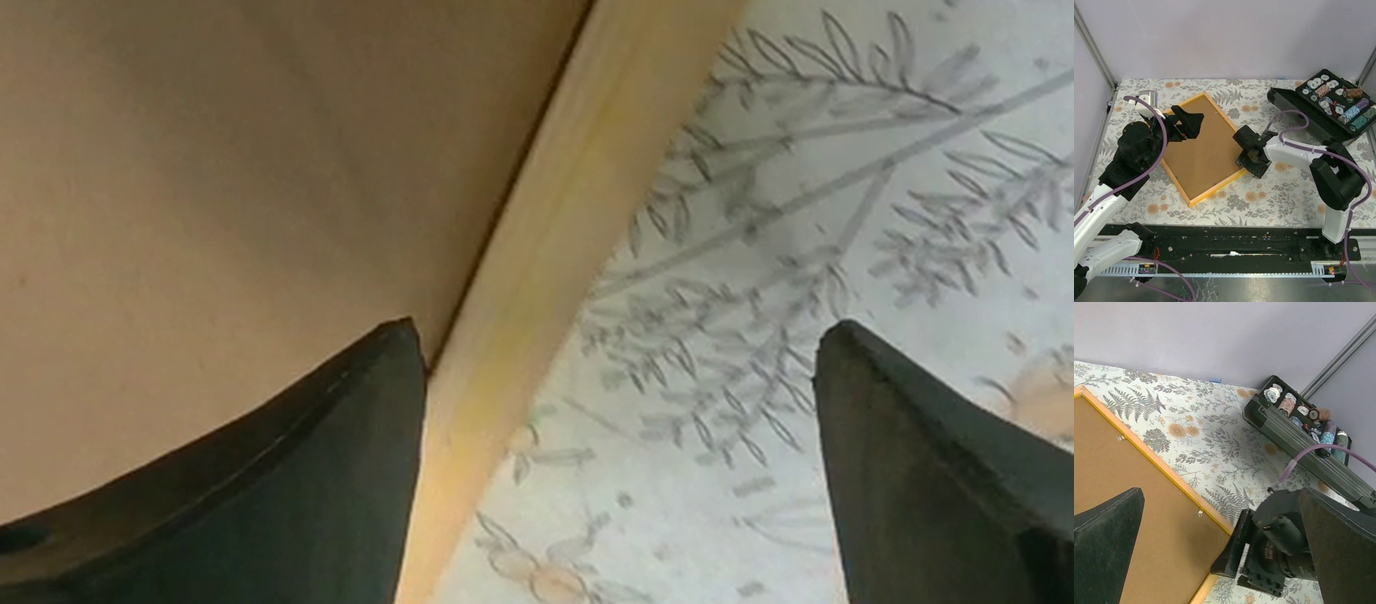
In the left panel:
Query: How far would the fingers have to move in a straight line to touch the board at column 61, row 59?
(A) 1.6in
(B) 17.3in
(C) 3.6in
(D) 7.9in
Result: (C) 3.6in
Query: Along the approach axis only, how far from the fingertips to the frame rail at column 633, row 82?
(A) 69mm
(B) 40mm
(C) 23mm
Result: (C) 23mm
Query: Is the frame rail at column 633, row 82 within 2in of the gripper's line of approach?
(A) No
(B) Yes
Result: (B) Yes
